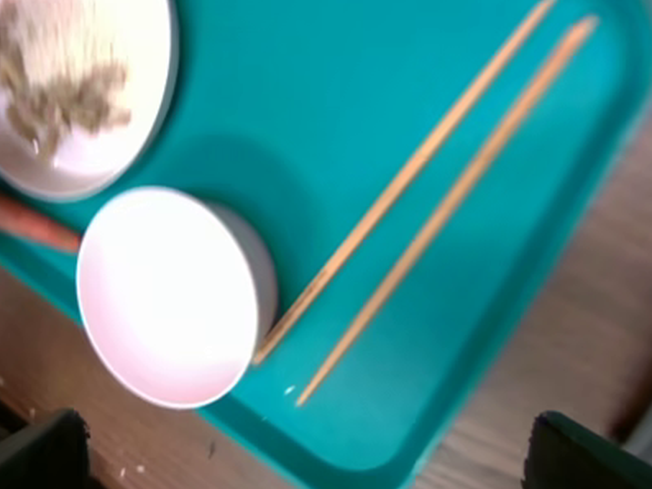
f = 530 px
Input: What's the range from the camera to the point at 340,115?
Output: 278 mm
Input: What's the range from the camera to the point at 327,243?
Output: 291 mm
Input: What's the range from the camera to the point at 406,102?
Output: 265 mm
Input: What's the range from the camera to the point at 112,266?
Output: 306 mm
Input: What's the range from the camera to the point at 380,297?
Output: 282 mm
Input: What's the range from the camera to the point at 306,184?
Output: 290 mm
